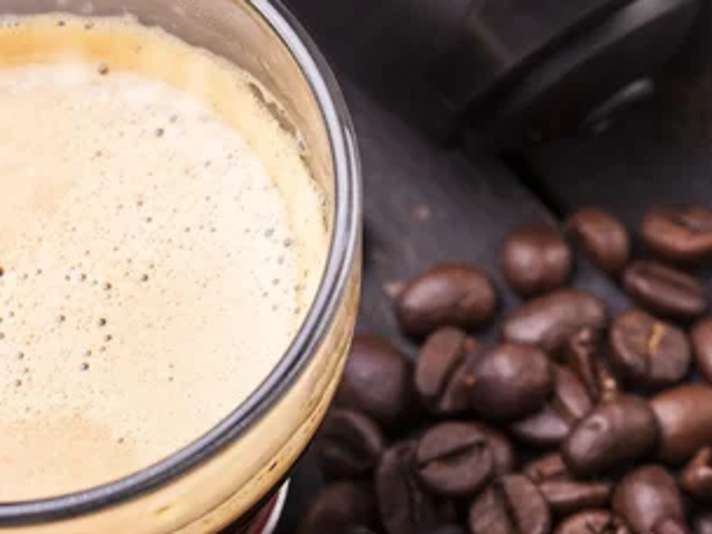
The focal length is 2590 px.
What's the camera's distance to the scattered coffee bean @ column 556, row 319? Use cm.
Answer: About 27.9 cm
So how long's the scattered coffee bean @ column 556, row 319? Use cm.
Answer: About 1.2 cm
